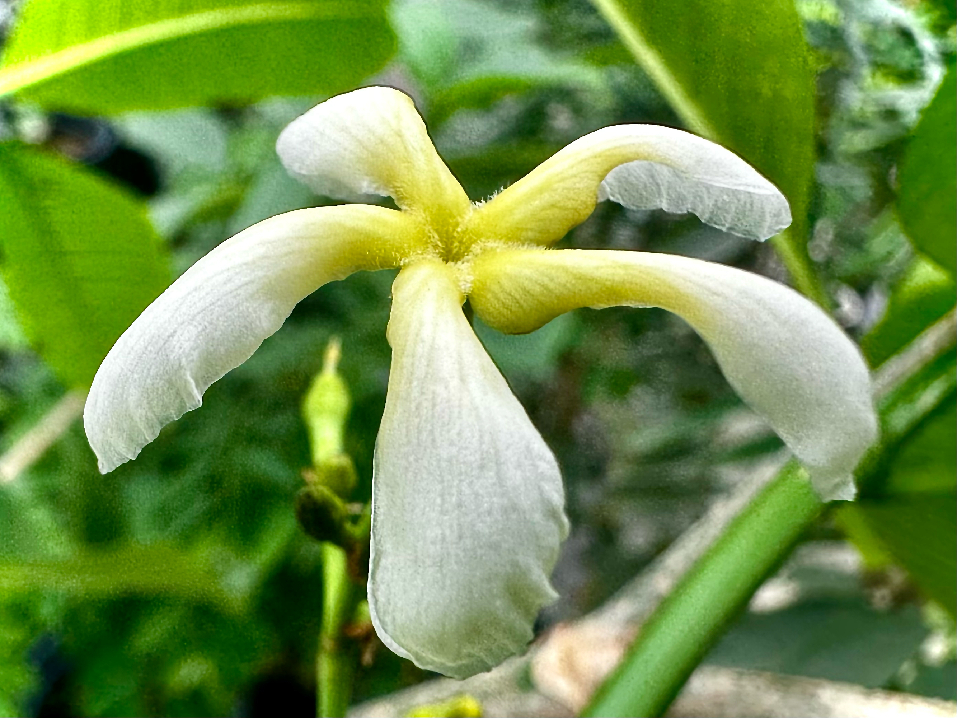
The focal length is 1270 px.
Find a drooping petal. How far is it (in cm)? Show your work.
Position in the image: (458, 493)
Opposite edges: (435, 263), (472, 671)
Size in pixels = sqrt((472 - 435)**2 + (671 - 263)**2) = 410 px
Real size ~ 2.6 cm
Distance = focal length * real size / size in pixels = 1270 * 2.6 / 410 = 8.1 cm
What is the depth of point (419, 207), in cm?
10.0
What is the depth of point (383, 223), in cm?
9.6
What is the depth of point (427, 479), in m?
0.081
